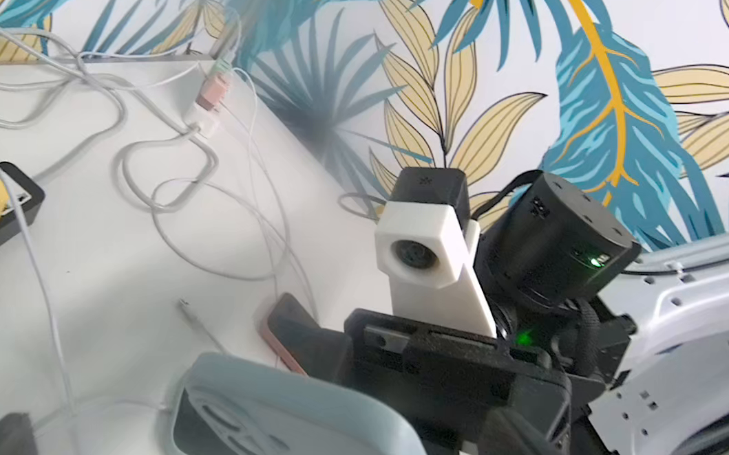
The distance from the camera to pixel (14, 159) comes out to 377 mm.
The photo places pixel (474, 414) at a depth of 252 mm.
Measured from the camera, the farther of pixel (404, 123) and pixel (251, 414) is pixel (404, 123).
